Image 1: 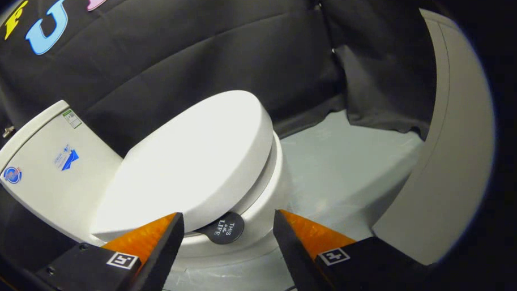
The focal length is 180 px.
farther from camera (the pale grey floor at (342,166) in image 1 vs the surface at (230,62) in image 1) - The pale grey floor at (342,166) in image 1.
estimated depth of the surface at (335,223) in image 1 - 651 millimeters.
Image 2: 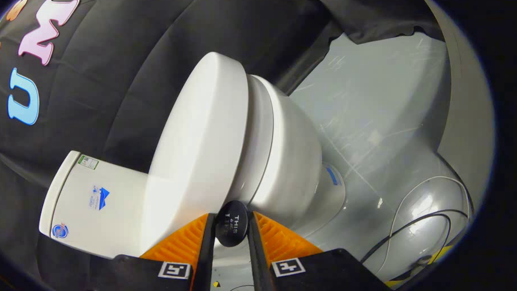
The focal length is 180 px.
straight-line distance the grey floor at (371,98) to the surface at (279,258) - 836 millimeters.
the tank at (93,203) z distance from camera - 300 millimeters.
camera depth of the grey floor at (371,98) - 677 millimeters.
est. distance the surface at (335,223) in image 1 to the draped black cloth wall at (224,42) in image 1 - 991 millimeters.
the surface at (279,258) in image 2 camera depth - 80 millimeters.
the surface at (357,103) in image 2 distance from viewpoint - 726 millimeters.
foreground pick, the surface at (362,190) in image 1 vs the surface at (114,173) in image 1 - The surface at (114,173) in image 1.
